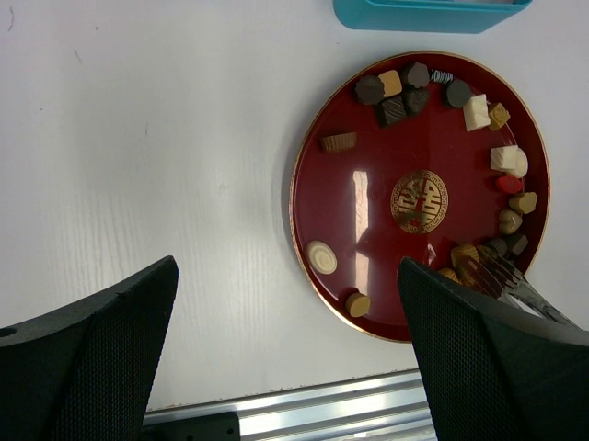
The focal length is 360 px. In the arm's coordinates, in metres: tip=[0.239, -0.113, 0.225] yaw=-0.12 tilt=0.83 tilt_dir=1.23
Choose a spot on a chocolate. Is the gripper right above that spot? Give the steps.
Chocolate: at (369, 86)
Spot straight below the gripper: (241, 226)
Offset right in the picture ≈ 0.122 m
Offset up in the picture ≈ 0.135 m
Picture right, in the arm's axes = (cos(yaw), sin(yaw)) = (cos(-0.12), sin(-0.12)) = (0.993, -0.120)
Picture up, in the arm's axes = (-sin(yaw), cos(yaw)) = (0.120, 0.993)
Move = offset right × picture right + offset up × picture up = 0.122 × (0.993, -0.120) + 0.135 × (0.120, 0.993) = (0.137, 0.119) m
Target = tip + move = (0.239, -0.113) + (0.137, 0.119) = (0.376, 0.006) m
Distance to move = √(0.137² + 0.119²) = 0.181 m
Lined up (within 0.02 m)? 0.181 ≥ 0.02, so no
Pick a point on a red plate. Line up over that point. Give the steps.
Red plate: at (344, 197)
Spot straight below the gripper: (241, 226)
Offset right in the picture ≈ 0.105 m
Offset up in the picture ≈ 0.028 m
Picture right, in the arm's axes = (cos(yaw), sin(yaw)) = (cos(-0.12), sin(-0.12)) = (0.993, -0.120)
Picture up, in the arm's axes = (-sin(yaw), cos(yaw)) = (0.120, 0.993)
Move = offset right × picture right + offset up × picture up = 0.105 × (0.993, -0.120) + 0.028 × (0.120, 0.993) = (0.108, 0.015) m
Target = tip + move = (0.239, -0.113) + (0.108, 0.015) = (0.347, -0.098) m
Distance to move = √(0.108² + 0.015²) = 0.109 m
Lined up before moving (within 0.02 m)? 0.109 ≥ 0.02, so no
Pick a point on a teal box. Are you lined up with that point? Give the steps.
Teal box: at (420, 16)
Spot straight below the gripper: (241, 226)
Offset right in the picture ≈ 0.164 m
Offset up in the picture ≈ 0.197 m
Picture right, in the arm's axes = (cos(yaw), sin(yaw)) = (cos(-0.12), sin(-0.12)) = (0.993, -0.120)
Picture up, in the arm's axes = (-sin(yaw), cos(yaw)) = (0.120, 0.993)
Move = offset right × picture right + offset up × picture up = 0.164 × (0.993, -0.120) + 0.197 × (0.120, 0.993) = (0.186, 0.176) m
Target = tip + move = (0.239, -0.113) + (0.186, 0.176) = (0.425, 0.063) m
Distance to move = √(0.186² + 0.176²) = 0.256 m
Lined up (within 0.02 m)? 0.256 ≥ 0.02, so no
